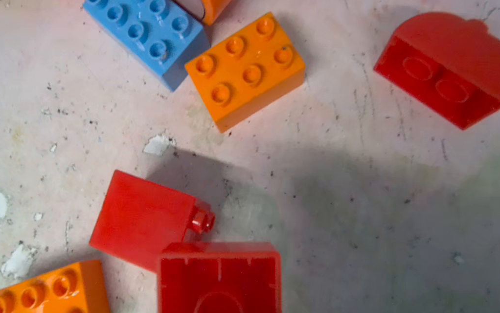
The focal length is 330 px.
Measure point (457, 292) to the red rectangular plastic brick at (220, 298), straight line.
116 mm
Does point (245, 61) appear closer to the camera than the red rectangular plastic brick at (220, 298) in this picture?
No
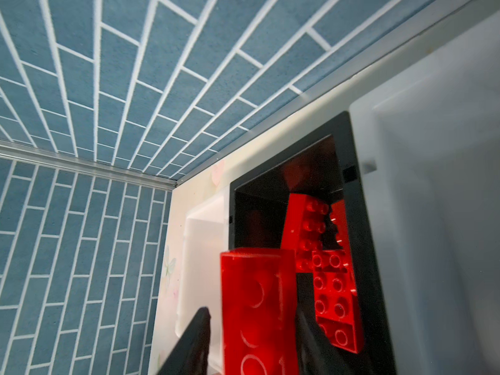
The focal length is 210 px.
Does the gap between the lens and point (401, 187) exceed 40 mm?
Yes
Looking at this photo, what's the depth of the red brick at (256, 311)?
81 mm
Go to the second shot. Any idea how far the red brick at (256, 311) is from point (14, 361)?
720 mm
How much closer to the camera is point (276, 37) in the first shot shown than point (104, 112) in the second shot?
200 mm
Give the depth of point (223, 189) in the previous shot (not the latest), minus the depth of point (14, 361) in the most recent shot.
-285 mm
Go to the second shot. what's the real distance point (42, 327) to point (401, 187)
756 mm
